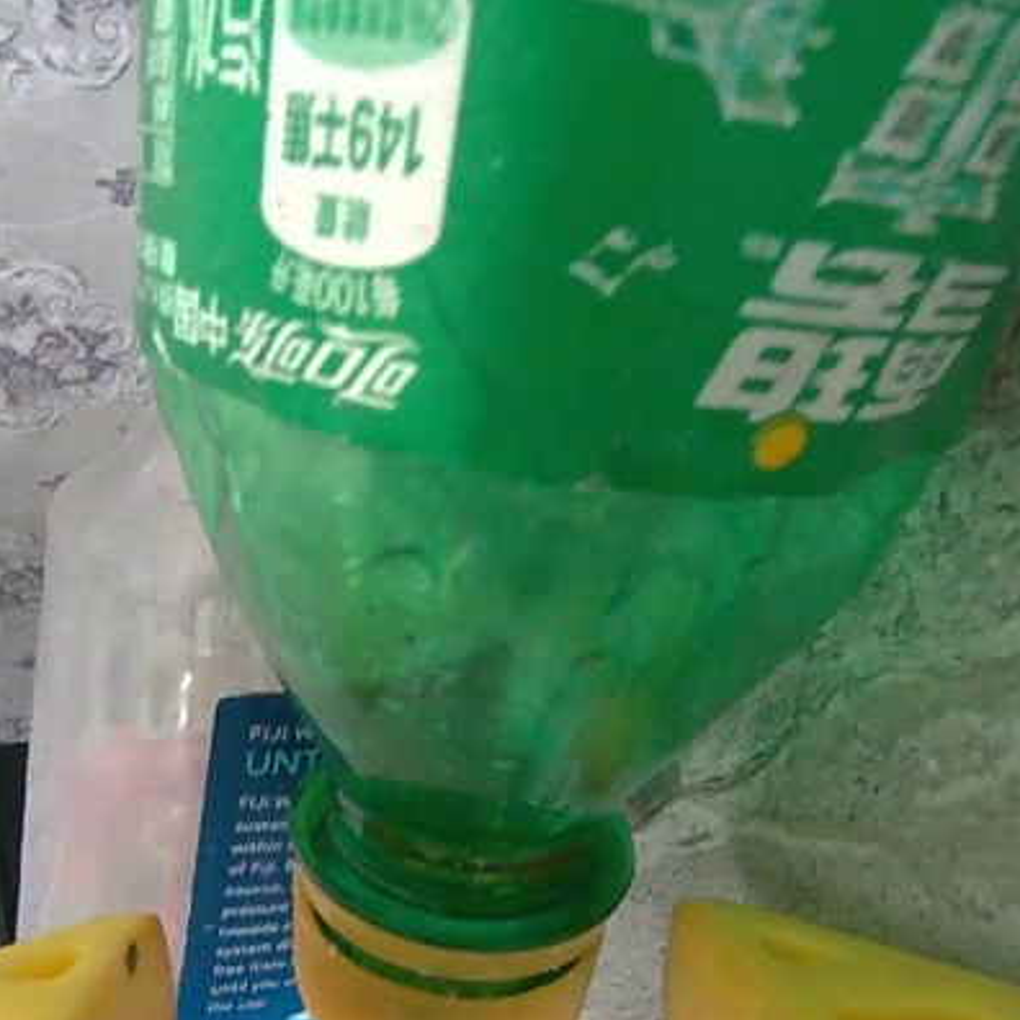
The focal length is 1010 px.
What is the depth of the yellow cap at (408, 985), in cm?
9.2
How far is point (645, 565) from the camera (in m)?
0.057
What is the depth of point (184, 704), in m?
0.113
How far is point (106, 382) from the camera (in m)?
0.300
